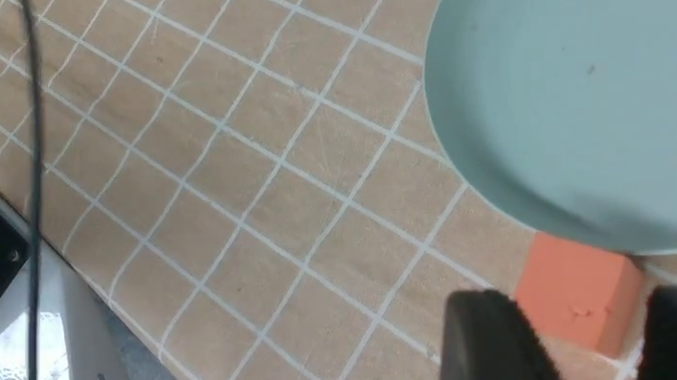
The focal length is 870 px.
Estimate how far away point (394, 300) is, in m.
0.399
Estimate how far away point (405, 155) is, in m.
0.422
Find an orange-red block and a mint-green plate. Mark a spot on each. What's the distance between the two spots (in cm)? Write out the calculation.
Orange-red block: pixel (580, 282), depth ≈ 32.6 cm
Mint-green plate: pixel (623, 48), depth ≈ 38.0 cm
Offset in the image plane ≈ 10.2 cm
Depth offset = 38.0 − 32.6 = 5.4 cm
Total distance = √(offset in the image plane² + depth offset²) = √(10.2² + 5.4²) = 11.5 cm
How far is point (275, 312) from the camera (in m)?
0.430
